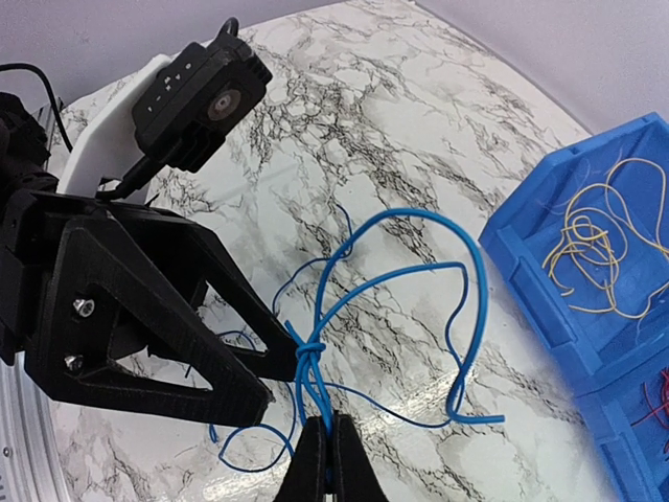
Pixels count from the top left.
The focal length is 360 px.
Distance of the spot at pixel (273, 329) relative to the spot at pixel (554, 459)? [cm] About 24.9 centimetres.
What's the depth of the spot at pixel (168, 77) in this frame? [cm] Approximately 11.0 centimetres.
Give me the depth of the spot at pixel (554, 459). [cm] Looks like 21.0 centimetres.
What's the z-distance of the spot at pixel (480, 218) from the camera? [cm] Around 32.5 centimetres.
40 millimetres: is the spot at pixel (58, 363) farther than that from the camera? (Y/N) Y
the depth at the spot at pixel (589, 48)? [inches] It's roughly 13.3 inches from the lens.
